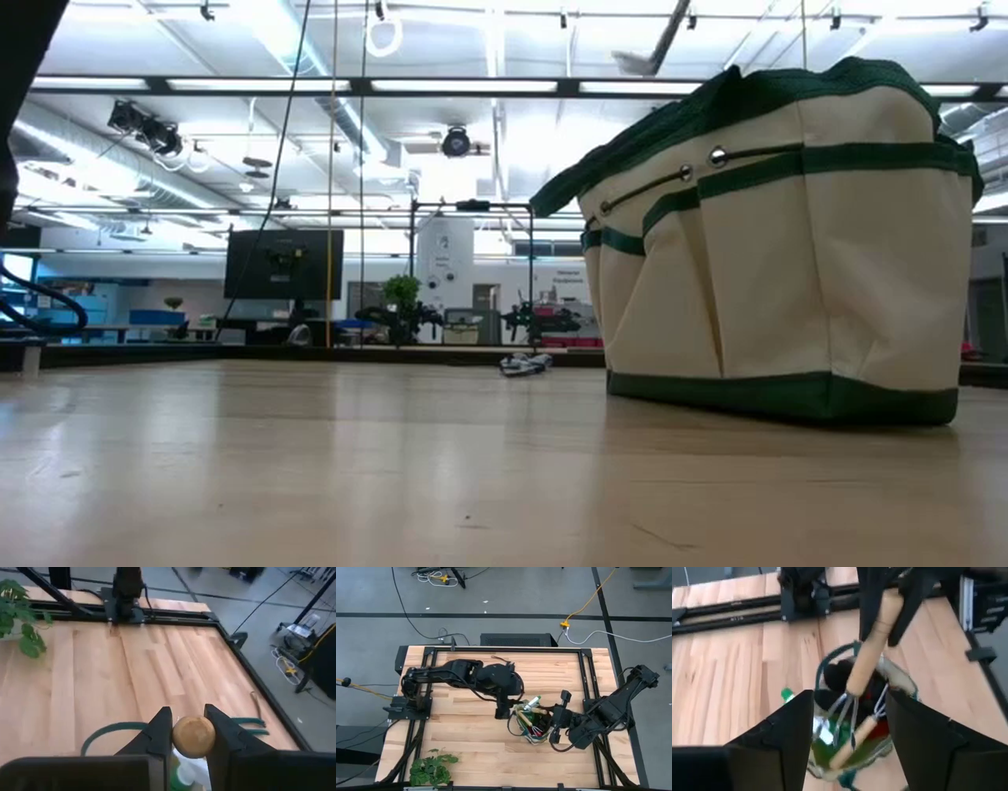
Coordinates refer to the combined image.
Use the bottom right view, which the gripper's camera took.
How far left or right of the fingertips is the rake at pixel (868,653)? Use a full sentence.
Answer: Taken left-right from the claw, the rake at pixel (868,653) is located 2.0 cm right.
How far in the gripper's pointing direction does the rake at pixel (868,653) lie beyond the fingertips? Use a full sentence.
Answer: In the pointing direction, the distance still to close between the jaws and the rake at pixel (868,653) is 8.4 cm.
